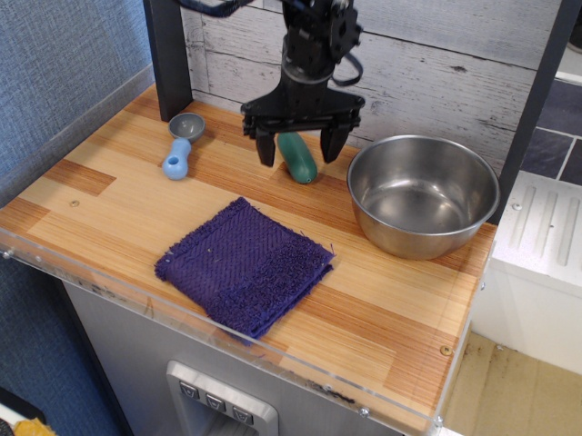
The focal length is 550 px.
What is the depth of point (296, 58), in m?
0.403
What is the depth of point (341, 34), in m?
0.377
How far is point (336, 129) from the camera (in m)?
0.464
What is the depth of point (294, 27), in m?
0.383
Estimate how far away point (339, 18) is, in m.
0.359
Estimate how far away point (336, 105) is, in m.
0.454
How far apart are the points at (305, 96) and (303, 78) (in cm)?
2.6
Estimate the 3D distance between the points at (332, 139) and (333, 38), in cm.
11.8
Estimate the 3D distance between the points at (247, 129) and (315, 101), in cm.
6.3
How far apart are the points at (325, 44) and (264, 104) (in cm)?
8.4
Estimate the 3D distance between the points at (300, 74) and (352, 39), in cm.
4.4
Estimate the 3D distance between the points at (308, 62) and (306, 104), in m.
0.044
